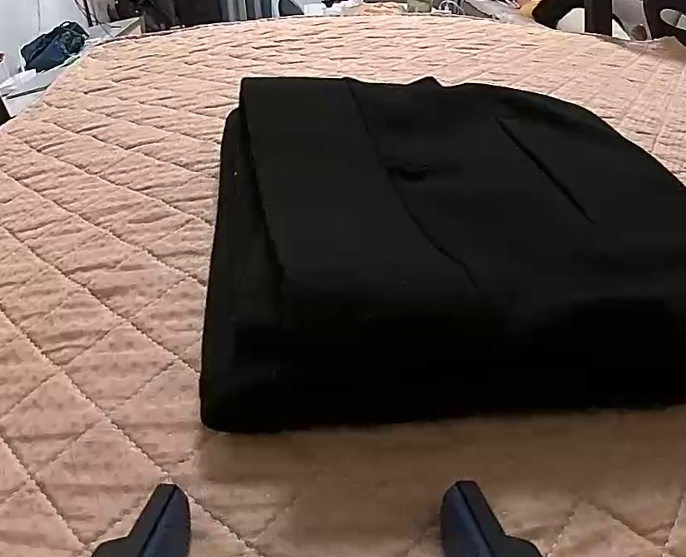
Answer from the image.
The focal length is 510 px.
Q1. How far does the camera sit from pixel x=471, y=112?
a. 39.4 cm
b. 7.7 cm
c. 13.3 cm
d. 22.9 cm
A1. d.

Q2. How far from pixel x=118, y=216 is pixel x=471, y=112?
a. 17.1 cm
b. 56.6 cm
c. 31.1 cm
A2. a.

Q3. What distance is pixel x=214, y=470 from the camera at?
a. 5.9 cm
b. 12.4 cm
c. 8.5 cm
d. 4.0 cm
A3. b.

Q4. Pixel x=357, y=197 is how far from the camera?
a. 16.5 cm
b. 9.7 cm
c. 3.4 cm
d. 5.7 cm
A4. a.

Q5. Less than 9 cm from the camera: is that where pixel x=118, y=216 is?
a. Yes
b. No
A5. b.

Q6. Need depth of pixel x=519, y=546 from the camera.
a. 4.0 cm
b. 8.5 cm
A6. b.

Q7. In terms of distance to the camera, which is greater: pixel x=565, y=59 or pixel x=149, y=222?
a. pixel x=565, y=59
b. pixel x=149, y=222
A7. a.

